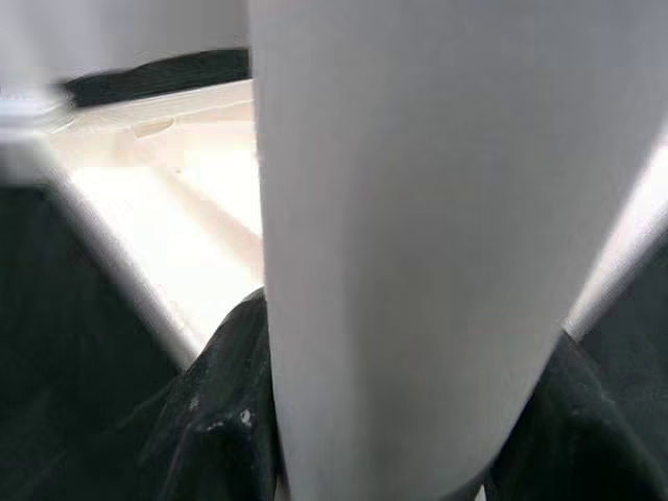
- Range to the surface at 508,454? I need it in centimetres. Just the number.
= 6
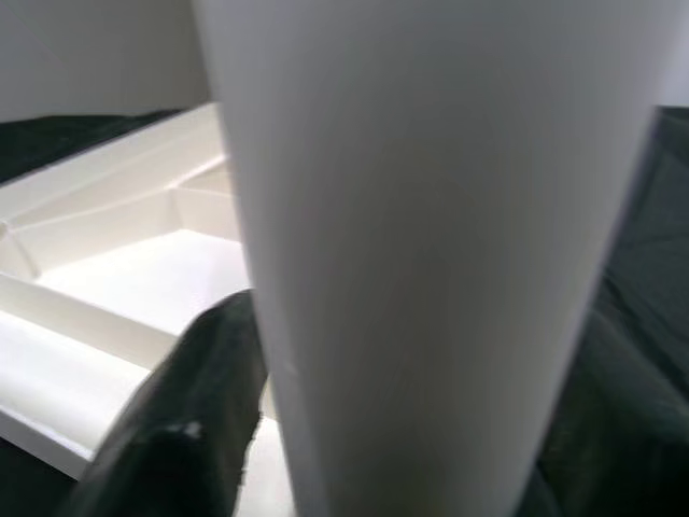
- Range to the surface at 250,403? I need it in centimetres. Just the number.
= 7
